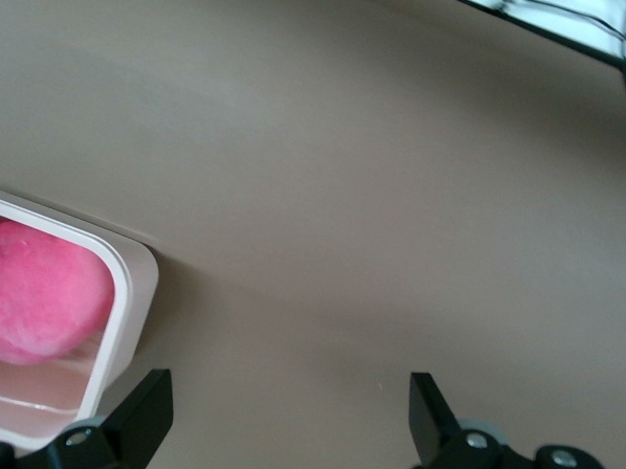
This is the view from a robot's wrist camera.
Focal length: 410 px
Where along the depth axis is the surface at (40,283), counting from the camera? 46.1 cm
If I'm looking through this camera, how far away is the surface at (45,312)? 46.1 cm
How far off is the surface at (522,373) from whoever took this picture? 53.6 cm
Quick sanity check: the surface at (496,57) more than 120 cm out from the camera? Nope
The surface at (496,57) to the surface at (252,411), how far? 57.3 cm
